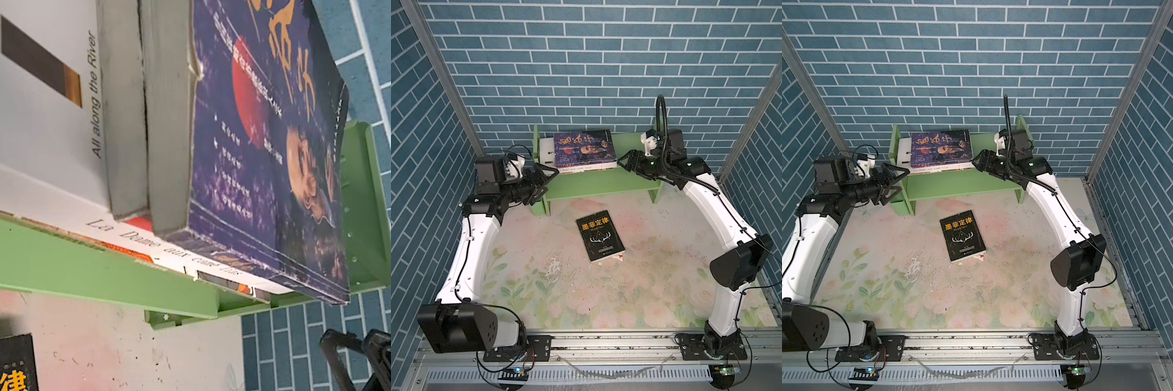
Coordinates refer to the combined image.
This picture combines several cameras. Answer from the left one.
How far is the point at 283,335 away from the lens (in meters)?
0.921

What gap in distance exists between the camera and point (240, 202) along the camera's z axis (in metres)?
0.158

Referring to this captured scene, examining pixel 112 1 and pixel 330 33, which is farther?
pixel 330 33

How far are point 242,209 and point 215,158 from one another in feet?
0.075

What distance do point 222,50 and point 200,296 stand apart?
0.419 m

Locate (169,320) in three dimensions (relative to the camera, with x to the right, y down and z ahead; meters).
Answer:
(-0.040, 0.181, 0.622)

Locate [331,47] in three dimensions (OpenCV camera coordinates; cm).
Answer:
(14.7, -14.0, 49.1)

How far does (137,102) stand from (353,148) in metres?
0.455

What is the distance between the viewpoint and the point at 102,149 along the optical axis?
0.145 metres

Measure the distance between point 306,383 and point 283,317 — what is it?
5.97 inches

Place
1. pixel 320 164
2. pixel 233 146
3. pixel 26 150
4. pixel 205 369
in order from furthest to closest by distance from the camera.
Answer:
pixel 205 369, pixel 320 164, pixel 233 146, pixel 26 150

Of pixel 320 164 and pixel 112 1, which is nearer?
pixel 112 1

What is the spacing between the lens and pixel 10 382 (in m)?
0.394

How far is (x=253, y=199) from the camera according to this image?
0.170 metres

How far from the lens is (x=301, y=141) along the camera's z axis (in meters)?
0.237

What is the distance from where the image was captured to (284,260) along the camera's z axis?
0.632 feet

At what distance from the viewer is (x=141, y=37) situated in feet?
0.499
